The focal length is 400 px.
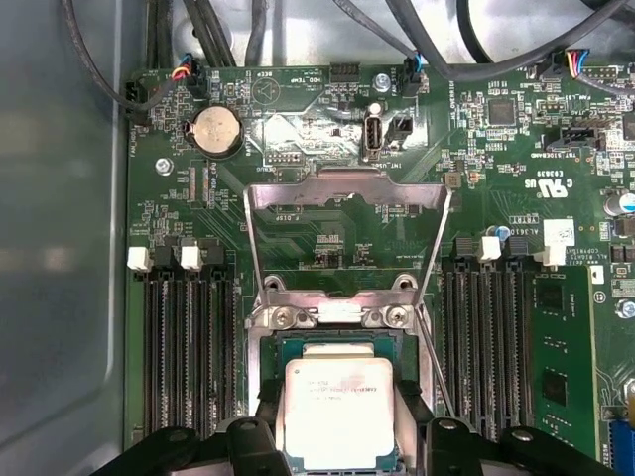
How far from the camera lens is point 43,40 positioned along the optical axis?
0.121 metres

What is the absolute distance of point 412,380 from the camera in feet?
0.528

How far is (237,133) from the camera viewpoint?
0.164 metres

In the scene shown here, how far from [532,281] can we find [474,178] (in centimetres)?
4.8

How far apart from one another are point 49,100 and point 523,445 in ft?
0.557

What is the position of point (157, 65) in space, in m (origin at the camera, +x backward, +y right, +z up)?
(-0.186, -0.075, 0.084)

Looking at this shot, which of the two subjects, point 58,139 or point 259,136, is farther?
point 259,136

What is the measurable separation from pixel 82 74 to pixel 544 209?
19.0 cm

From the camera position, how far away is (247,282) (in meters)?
0.165

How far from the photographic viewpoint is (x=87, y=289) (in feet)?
0.473

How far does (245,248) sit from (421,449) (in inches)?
3.89

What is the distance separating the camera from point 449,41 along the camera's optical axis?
0.606ft

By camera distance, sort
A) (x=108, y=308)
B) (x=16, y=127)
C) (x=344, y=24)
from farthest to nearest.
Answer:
(x=344, y=24), (x=108, y=308), (x=16, y=127)

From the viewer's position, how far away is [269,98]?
0.560 ft

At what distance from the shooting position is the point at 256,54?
187 millimetres

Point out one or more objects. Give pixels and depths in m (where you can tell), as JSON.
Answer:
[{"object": "cpu cover", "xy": [346, 185]}, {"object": "coin battery", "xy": [215, 129], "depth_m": 0.164}, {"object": "thin wire locking lever", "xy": [438, 369]}]

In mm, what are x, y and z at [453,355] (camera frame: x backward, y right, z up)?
(-161, 57, -46)

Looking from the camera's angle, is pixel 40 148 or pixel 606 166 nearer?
pixel 40 148
